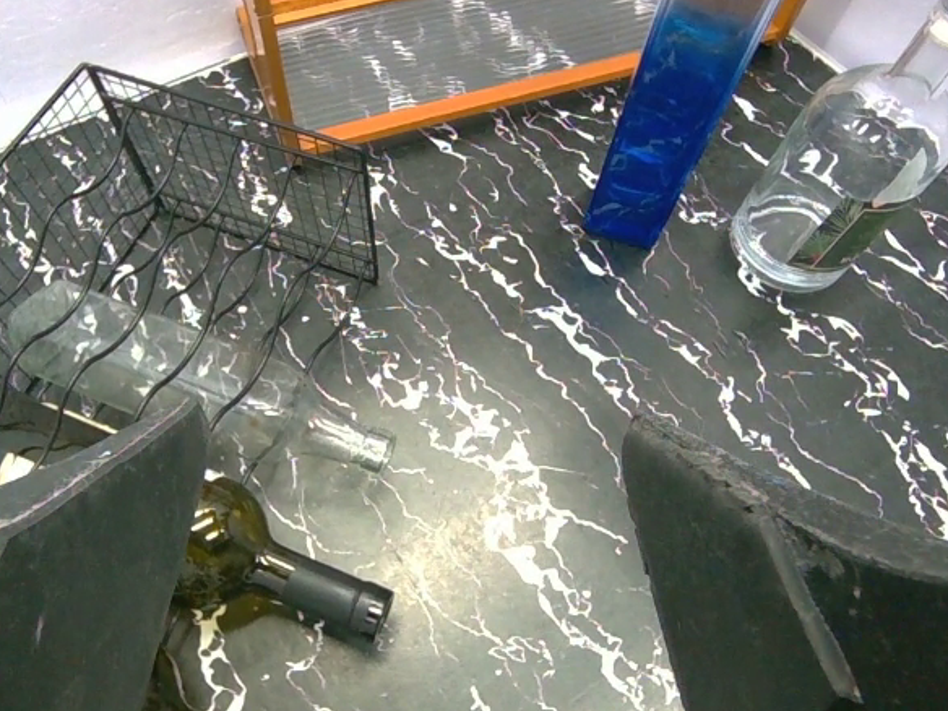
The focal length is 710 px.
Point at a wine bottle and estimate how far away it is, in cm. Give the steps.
Pixel: (866, 150)
Edges: (831, 80), (937, 173)
Span in pixels = sqrt((937 - 831)**2 + (173 - 80)**2) = 141 px
Actual span ~ 8.8 cm
Distance = focal length * actual span / span in pixels = 710 * 8.8 / 141 = 44.3 cm
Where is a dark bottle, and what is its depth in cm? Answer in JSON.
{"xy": [239, 564], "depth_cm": 37.7}
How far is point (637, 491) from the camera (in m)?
0.139
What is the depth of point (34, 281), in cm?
54.2
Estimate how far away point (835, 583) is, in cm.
7.3
